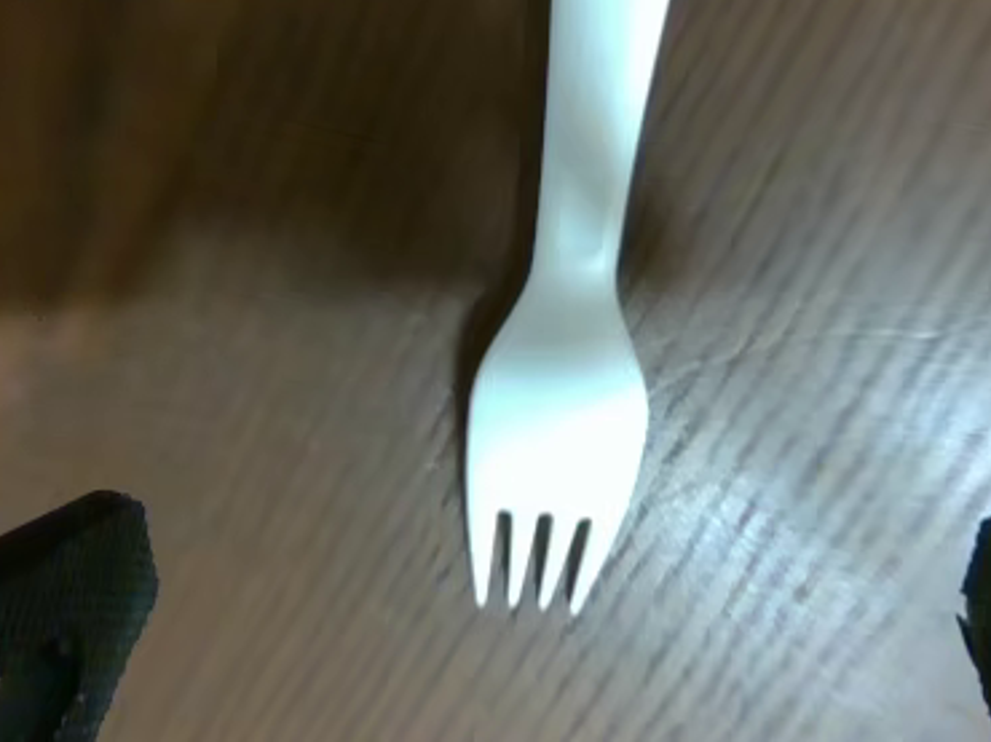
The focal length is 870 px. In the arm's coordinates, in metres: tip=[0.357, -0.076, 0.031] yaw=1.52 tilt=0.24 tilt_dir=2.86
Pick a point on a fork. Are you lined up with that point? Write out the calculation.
Fork: at (555, 435)
Where the gripper would land: (538, 447)
Gap right in the picture ≈ 0.002 m
Gap up in the picture ≈ 0.002 m
Picture right, in the arm's axes = (cos(yaw), sin(yaw)) = (cos(1.52), sin(1.52)) = (0.051, 0.999)
Picture up, in the arm's axes = (-sin(yaw), cos(yaw)) = (-0.999, 0.051)
Move = gap right × picture right + gap up × picture up = 0.002 × (0.051, 0.999) + 0.002 × (-0.999, 0.051) = (-0.002, 0.002) m
New position = tip + move = (0.357, -0.076) + (-0.002, 0.002) = (0.355, -0.074) m
Distance to move = √((-0.002)² + 0.002²) = 0.003 m
Lined up (within 0.02 m)? 0.003 < 0.02, so yes
